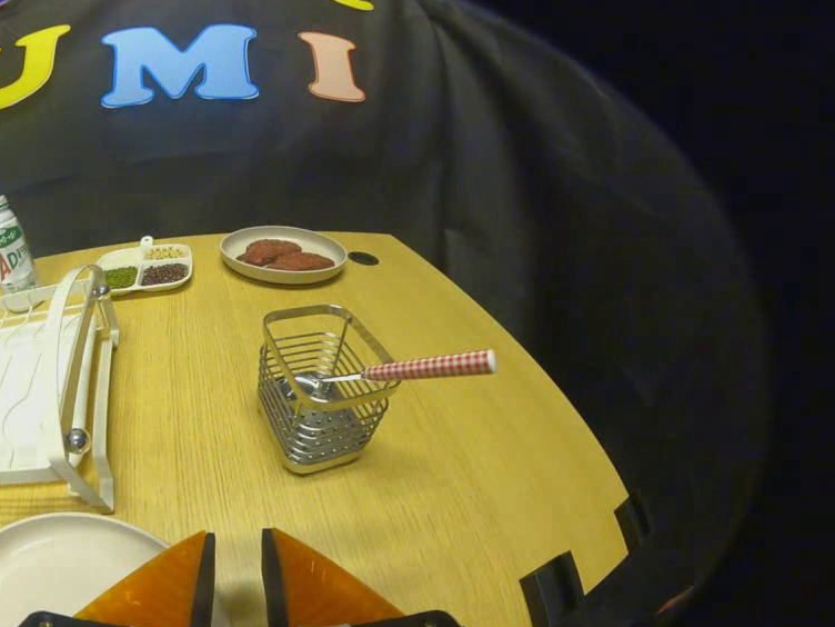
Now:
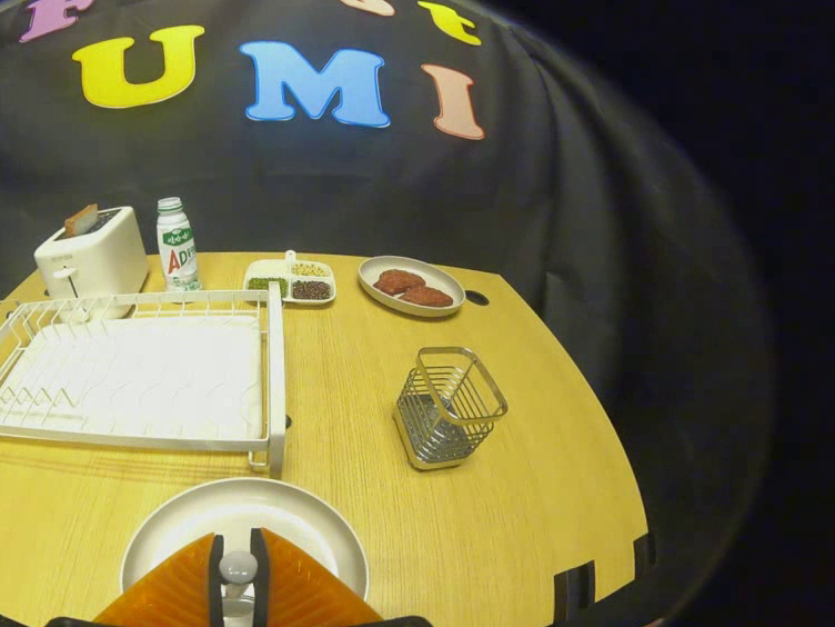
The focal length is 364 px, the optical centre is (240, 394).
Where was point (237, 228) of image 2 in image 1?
[96, 223]
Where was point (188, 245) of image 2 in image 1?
[17, 245]
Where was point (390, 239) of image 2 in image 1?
[265, 213]
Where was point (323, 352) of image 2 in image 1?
[172, 342]
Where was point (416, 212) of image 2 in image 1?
[293, 183]
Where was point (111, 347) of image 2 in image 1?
out of view
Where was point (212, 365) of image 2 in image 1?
[40, 374]
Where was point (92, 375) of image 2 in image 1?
out of view
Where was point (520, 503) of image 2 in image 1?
[452, 496]
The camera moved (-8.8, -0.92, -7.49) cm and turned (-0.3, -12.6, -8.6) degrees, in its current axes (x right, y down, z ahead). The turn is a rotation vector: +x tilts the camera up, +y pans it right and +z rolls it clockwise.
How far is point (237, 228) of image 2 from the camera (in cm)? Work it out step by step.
In image 1: (96, 223)
Lens distortion: too large to triangulate
Depth by eye ~ 80.8 cm
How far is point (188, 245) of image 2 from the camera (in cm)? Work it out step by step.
In image 1: (17, 245)
Lens distortion: too large to triangulate
Depth by eye ~ 49.0 cm
